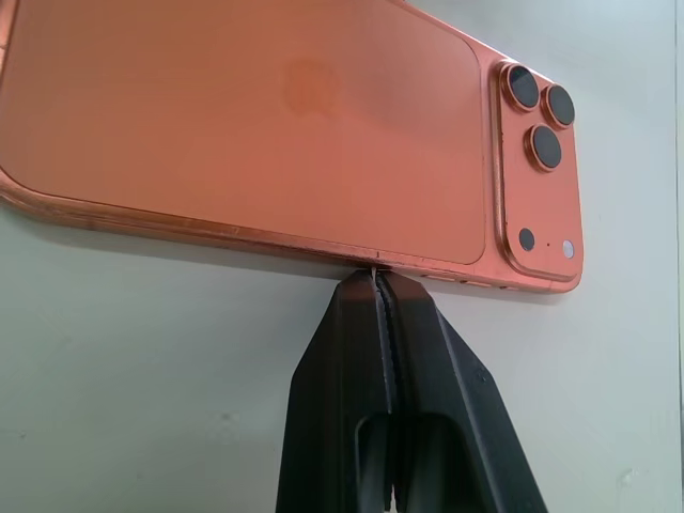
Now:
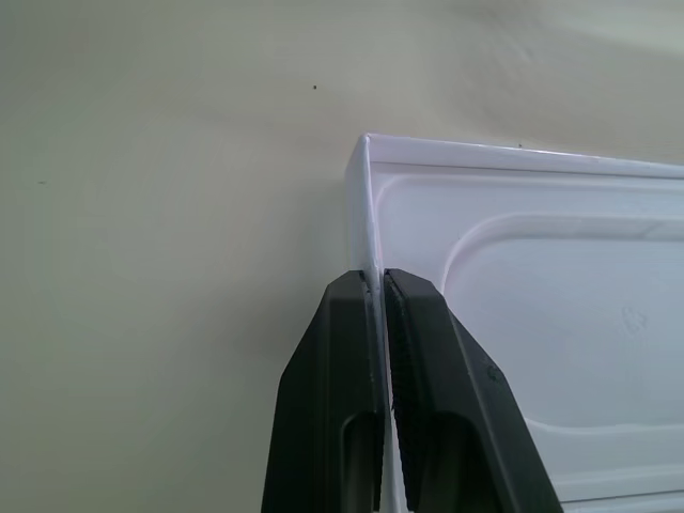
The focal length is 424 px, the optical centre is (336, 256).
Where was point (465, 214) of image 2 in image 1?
out of view
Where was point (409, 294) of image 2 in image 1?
on the gripper
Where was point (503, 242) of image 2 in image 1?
out of view
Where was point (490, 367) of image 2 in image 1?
on the gripper
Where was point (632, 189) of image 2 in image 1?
out of view
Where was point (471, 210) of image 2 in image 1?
out of view
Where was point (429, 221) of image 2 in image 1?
out of view
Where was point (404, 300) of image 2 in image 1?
on the gripper
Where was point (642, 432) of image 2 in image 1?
out of view
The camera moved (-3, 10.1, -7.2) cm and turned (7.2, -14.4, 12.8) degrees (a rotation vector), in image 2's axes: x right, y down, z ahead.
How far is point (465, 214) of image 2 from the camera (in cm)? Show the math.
Same point in image 1: out of view, so can't triangulate
Depth by eye ≈ 12.1 cm
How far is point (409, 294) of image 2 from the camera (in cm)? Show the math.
Same point in image 1: it moves with the camera, so can't triangulate
Depth by eye ≈ 7.6 cm
